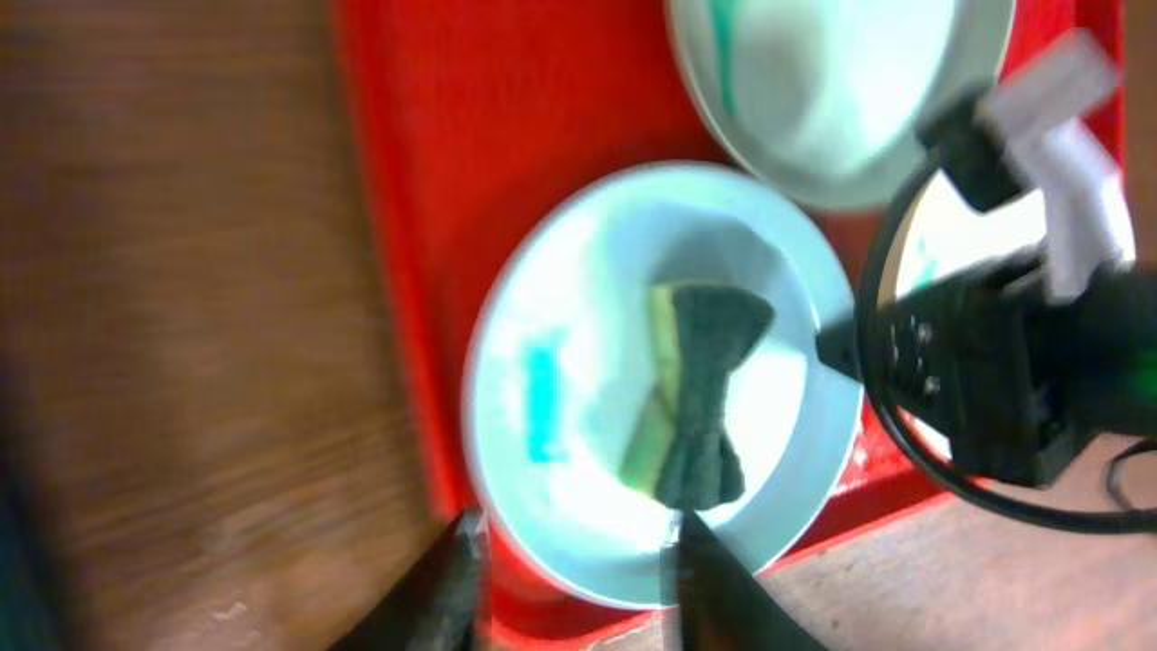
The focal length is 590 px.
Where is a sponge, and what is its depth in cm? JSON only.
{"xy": [709, 317], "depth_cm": 27.0}
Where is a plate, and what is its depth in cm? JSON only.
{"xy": [677, 219], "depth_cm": 26.1}
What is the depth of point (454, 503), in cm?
24.1
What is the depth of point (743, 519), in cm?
28.9
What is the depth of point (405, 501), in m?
0.236
